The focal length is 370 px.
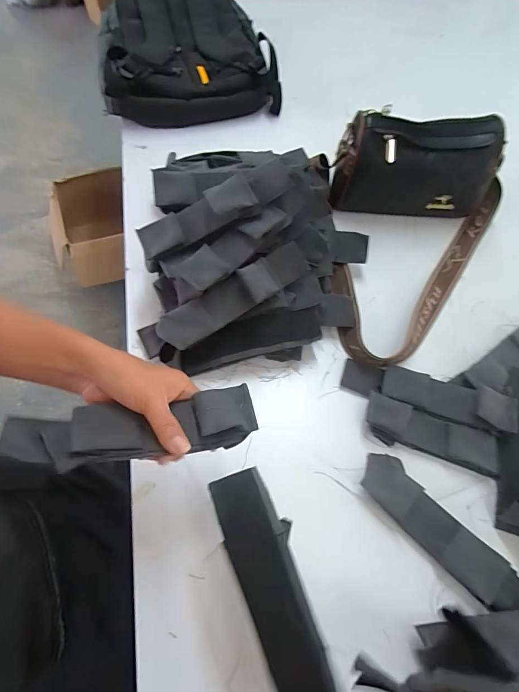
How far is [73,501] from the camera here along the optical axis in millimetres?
438

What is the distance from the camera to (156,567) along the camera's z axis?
0.38 meters

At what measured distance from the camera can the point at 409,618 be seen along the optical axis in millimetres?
357

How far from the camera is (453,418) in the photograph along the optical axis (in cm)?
45.7

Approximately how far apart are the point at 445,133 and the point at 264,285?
0.37m

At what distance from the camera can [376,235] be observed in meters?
0.63

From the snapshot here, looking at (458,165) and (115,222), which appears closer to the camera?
(458,165)

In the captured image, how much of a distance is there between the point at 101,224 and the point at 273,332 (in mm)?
1535

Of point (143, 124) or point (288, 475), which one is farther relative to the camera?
point (143, 124)

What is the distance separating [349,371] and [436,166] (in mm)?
338

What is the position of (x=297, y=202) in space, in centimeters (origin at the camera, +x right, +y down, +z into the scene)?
(4.7, -18.1, 46.2)

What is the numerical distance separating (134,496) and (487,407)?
1.342 feet

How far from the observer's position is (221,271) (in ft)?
1.39

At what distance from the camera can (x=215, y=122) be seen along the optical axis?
77.8 cm

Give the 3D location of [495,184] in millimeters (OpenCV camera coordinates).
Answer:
(396, -274, 630)

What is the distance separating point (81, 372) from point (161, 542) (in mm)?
202

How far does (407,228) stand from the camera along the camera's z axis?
642 mm

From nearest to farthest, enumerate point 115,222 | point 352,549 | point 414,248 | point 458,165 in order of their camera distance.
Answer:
point 352,549 < point 458,165 < point 414,248 < point 115,222

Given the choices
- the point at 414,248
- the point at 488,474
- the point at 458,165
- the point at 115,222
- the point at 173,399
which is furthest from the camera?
the point at 115,222

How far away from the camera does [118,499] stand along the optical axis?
0.46m

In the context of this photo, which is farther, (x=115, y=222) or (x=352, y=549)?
(x=115, y=222)

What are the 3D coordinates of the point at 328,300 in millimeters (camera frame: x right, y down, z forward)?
(92, -62, 502)

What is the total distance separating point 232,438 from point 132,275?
0.36 metres
